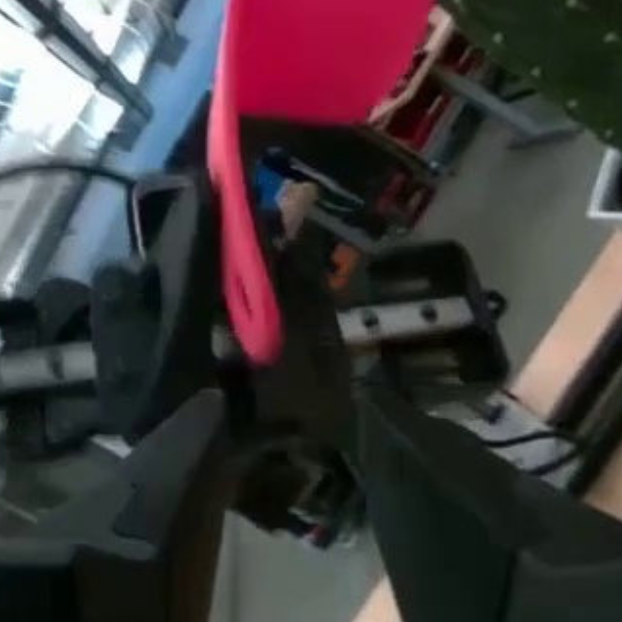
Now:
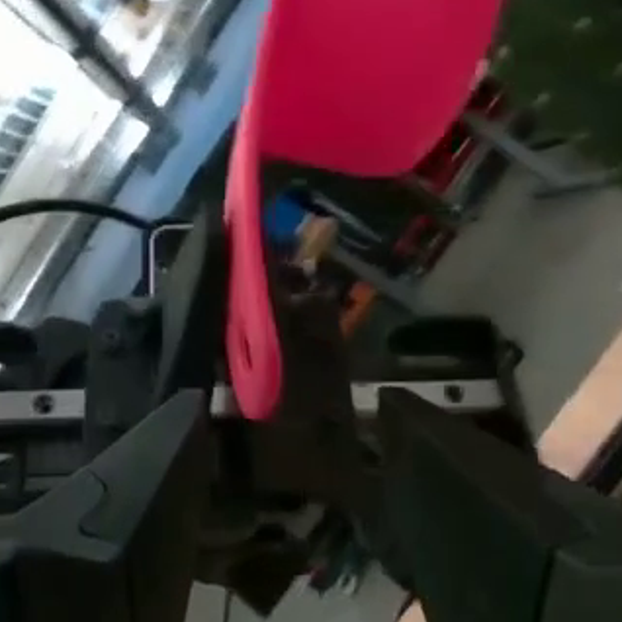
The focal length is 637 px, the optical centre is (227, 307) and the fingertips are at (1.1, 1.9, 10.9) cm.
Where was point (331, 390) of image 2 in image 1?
[319, 320]
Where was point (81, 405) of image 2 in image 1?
[91, 367]
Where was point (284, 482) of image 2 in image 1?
[284, 411]
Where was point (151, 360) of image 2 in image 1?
[153, 318]
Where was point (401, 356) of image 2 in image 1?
[380, 282]
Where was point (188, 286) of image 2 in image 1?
[183, 243]
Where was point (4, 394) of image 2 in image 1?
[16, 364]
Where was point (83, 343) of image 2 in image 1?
[83, 302]
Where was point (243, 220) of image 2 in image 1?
[228, 177]
